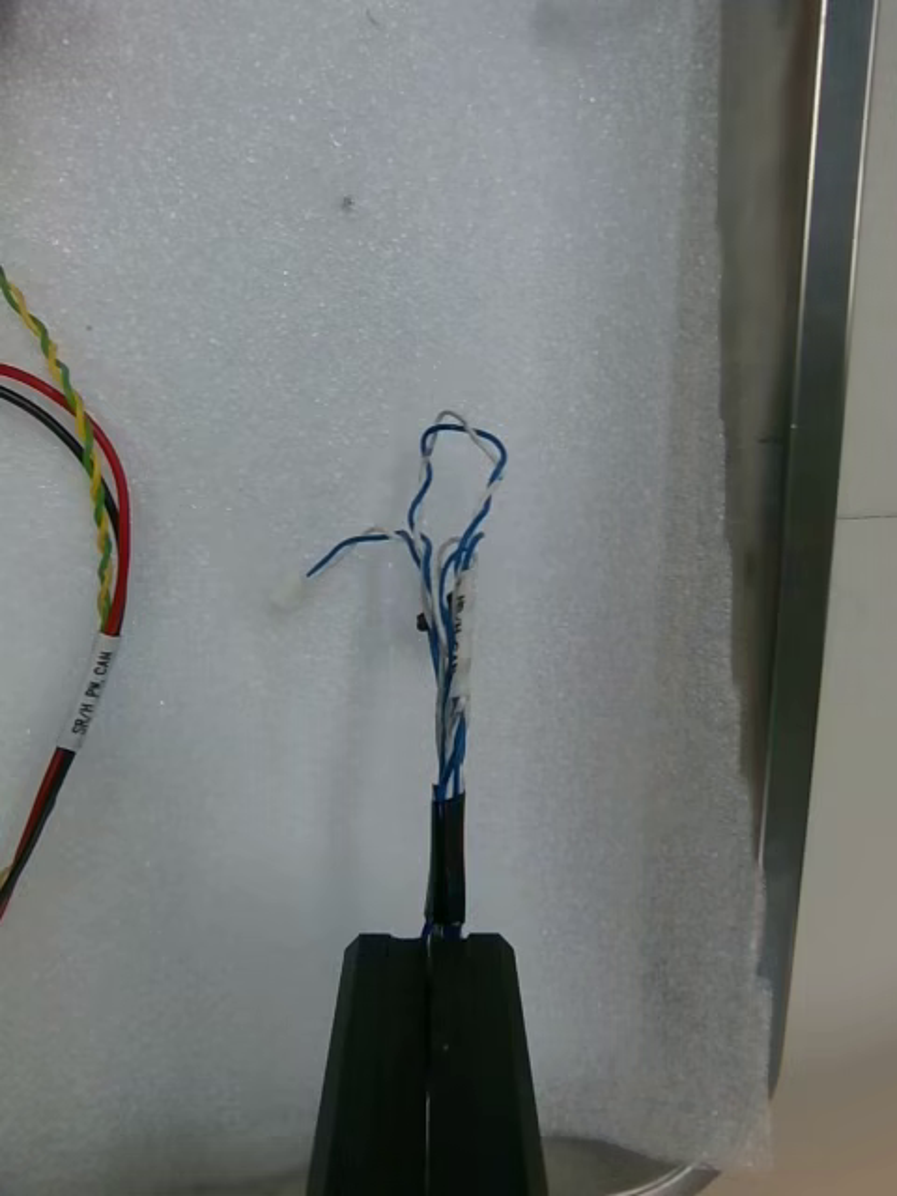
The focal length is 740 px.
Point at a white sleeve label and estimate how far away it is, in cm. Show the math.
Pixel: (75, 729)
Edge pixels: (67, 751), (109, 638)
Span in the image = sqrt((109 - 67)^2 + (751 - 638)^2) = 121 px
Actual span ≈ 2.4 cm
Depth = focal length * actual span / span in the image = 740 * 2.4 / 121 = 14.7 cm
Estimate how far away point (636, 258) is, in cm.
14.8
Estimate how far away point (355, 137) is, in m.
0.132
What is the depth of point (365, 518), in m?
0.147
